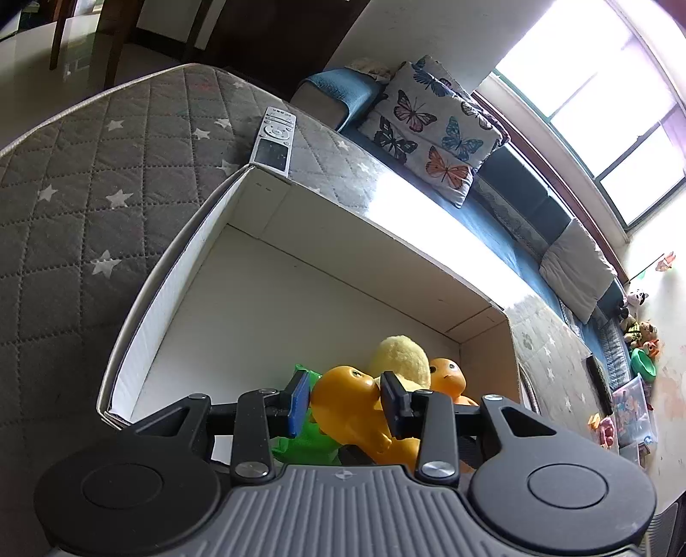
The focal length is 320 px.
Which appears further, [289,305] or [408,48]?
[408,48]

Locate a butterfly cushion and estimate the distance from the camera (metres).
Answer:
(433, 133), 1.300 metres

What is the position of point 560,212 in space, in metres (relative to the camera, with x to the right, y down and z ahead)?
(1.318, -0.547, 1.579)

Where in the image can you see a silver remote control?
[275,142]

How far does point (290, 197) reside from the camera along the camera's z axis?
22.2 centimetres

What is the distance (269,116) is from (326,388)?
0.367m

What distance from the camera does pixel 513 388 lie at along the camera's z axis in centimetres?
25.2

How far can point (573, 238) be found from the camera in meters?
1.595

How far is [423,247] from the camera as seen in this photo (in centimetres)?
40.9

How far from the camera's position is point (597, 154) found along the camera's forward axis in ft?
6.117

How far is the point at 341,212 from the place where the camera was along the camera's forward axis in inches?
9.01

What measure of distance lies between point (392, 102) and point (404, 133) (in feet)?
0.553

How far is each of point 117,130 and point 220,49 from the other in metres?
2.113

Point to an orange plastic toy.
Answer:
(343, 394)

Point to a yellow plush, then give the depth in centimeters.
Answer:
(401, 354), 21.4 centimeters

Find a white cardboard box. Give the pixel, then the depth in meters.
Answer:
(180, 266), 0.150 meters

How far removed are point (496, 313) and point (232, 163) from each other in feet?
1.029

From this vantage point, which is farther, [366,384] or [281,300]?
[281,300]

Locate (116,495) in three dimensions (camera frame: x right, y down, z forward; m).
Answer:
(-0.047, 0.040, 0.043)

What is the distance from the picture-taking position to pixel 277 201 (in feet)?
0.736

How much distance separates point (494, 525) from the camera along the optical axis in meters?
0.042

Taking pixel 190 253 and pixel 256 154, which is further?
pixel 256 154
